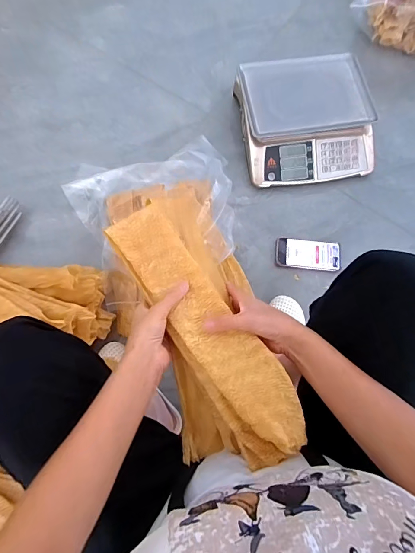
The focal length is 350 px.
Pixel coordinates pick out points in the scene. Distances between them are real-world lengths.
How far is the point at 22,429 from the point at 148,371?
0.14m

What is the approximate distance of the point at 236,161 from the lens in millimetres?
950

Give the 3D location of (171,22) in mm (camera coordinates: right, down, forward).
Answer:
(-112, -794, 1036)

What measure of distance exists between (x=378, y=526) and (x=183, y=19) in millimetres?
1278

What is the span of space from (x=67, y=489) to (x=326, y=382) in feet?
0.95

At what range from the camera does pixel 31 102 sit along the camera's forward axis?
3.146 ft

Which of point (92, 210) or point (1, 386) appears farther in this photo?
point (92, 210)

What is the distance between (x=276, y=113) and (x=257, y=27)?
452 mm

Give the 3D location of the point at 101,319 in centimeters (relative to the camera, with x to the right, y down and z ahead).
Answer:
(-23.2, 9.1, 76.9)

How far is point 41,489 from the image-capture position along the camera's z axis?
32.8cm

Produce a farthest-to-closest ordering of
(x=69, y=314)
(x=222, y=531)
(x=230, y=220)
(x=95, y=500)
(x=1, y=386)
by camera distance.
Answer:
(x=230, y=220) > (x=69, y=314) > (x=1, y=386) > (x=95, y=500) > (x=222, y=531)

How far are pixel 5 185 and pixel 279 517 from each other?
3.151 feet

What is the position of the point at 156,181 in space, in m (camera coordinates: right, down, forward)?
(-0.129, -0.242, 0.860)

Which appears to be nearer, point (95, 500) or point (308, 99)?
point (95, 500)

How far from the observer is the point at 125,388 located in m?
0.39

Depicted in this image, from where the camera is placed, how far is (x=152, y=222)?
492 mm

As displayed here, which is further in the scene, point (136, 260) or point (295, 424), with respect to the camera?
point (136, 260)

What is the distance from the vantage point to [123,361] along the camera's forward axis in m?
0.41

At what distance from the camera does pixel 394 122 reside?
1.00 meters

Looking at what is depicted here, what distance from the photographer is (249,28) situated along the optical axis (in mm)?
1075

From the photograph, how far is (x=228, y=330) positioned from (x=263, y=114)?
643mm

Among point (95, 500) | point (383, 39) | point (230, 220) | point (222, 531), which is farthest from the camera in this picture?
point (383, 39)

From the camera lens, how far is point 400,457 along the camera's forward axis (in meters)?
0.37
